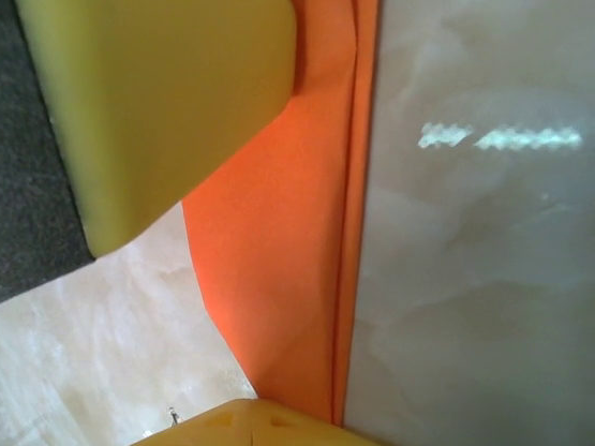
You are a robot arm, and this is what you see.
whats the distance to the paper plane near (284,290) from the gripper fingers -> 0.03 meters
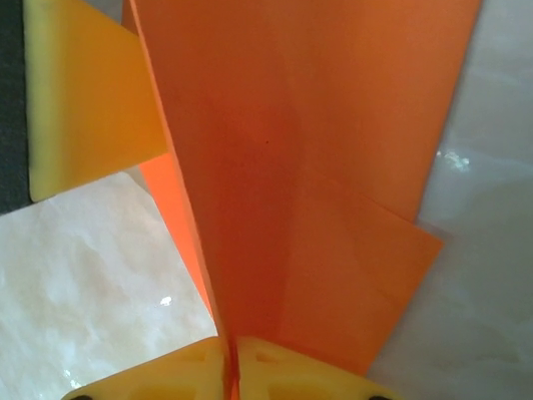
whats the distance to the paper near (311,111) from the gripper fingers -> 0.06 meters
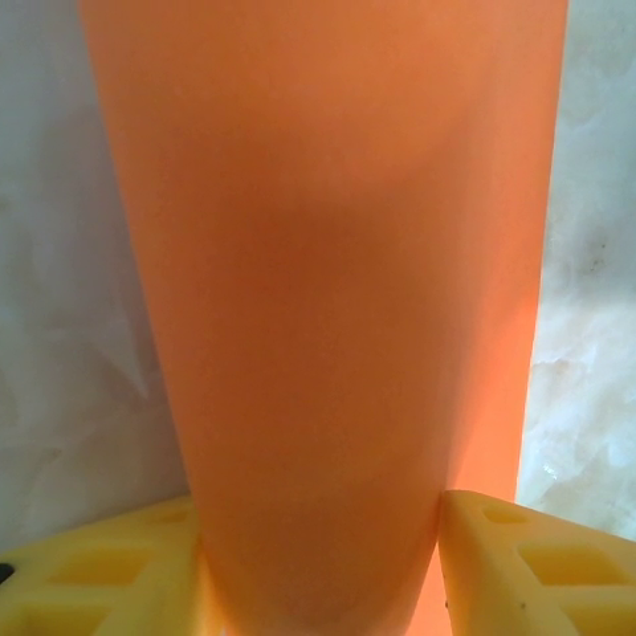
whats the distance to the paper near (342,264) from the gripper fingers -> 0.05 meters
